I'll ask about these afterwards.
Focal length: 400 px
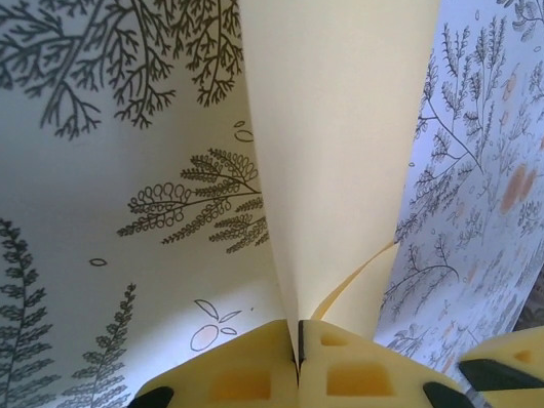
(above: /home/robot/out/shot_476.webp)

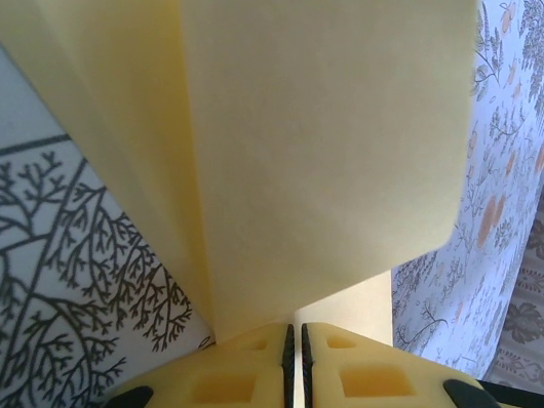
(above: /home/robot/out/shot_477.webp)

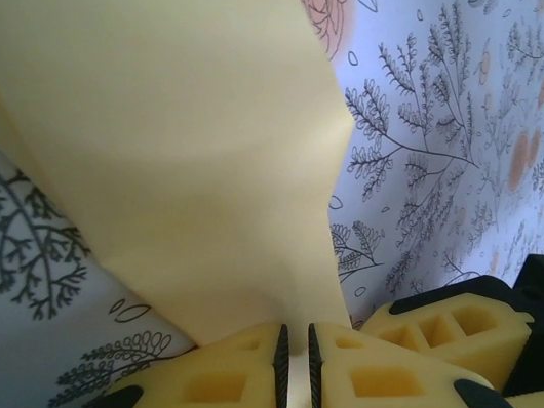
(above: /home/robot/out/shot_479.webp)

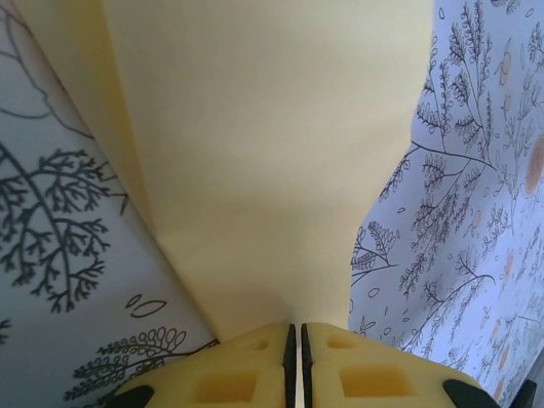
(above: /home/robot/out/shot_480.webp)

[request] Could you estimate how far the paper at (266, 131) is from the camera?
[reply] 7.7 cm
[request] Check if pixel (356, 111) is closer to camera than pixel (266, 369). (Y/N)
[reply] N
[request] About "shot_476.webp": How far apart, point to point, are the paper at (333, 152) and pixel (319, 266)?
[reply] 3.3 cm
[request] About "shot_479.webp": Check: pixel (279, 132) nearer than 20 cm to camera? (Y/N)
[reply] Y
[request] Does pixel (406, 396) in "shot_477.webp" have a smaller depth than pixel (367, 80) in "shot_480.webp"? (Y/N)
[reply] Y
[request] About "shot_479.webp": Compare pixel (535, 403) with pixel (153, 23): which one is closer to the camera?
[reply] pixel (153, 23)
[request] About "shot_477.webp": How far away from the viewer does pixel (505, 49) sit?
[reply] 20.0 cm
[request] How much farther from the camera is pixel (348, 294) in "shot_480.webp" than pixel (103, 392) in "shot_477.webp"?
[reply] 4.8 cm
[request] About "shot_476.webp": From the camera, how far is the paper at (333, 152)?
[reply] 10.2 cm
